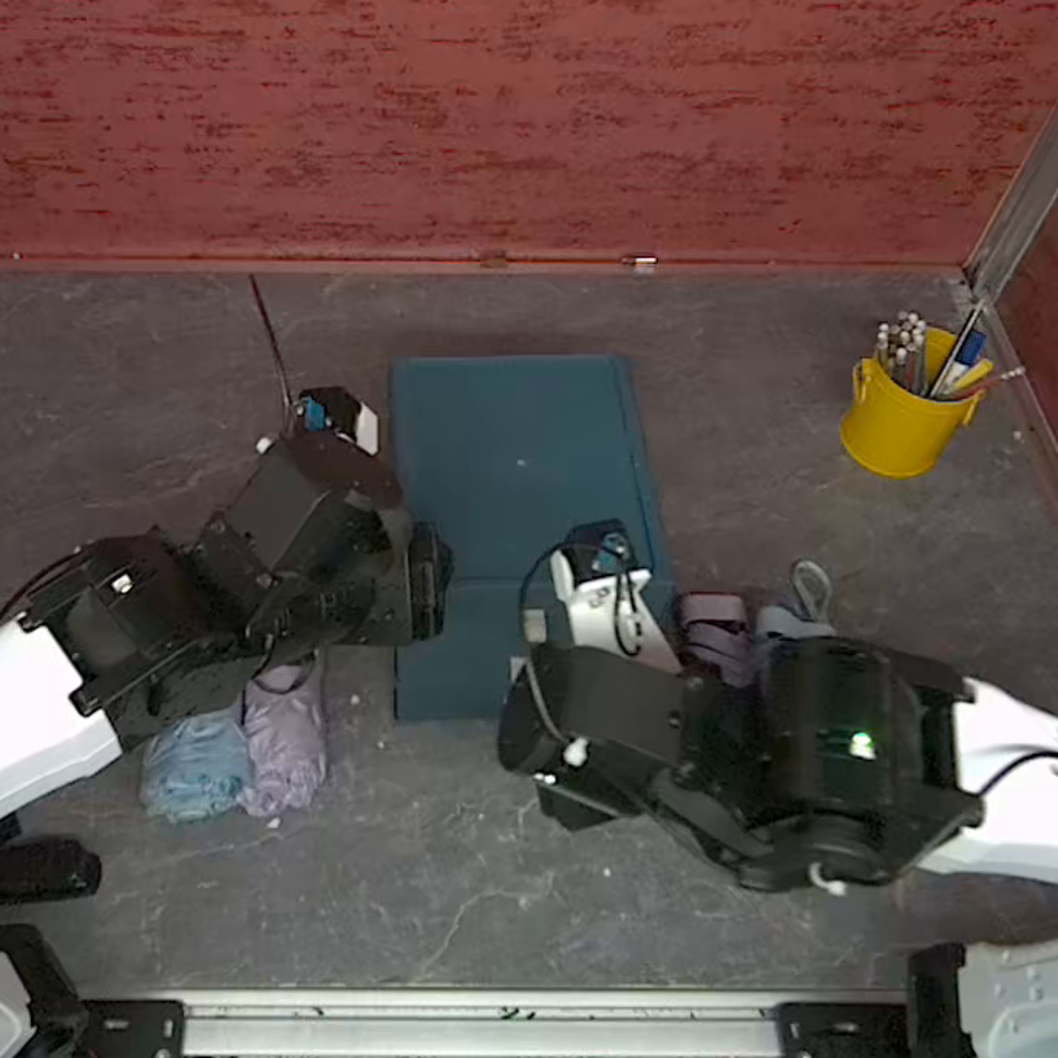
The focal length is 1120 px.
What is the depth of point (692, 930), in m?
0.816
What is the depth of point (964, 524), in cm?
104.0
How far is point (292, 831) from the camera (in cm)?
85.6
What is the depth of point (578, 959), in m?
0.801
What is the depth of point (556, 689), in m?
0.466
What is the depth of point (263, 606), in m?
0.515
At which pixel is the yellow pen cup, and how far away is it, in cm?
(893, 431), 103.2 cm
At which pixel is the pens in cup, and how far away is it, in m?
(942, 363), 1.028 m
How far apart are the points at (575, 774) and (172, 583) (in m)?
0.193
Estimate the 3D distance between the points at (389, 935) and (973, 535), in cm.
63.3
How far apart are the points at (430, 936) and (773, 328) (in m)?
0.698
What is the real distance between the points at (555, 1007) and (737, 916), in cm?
15.1
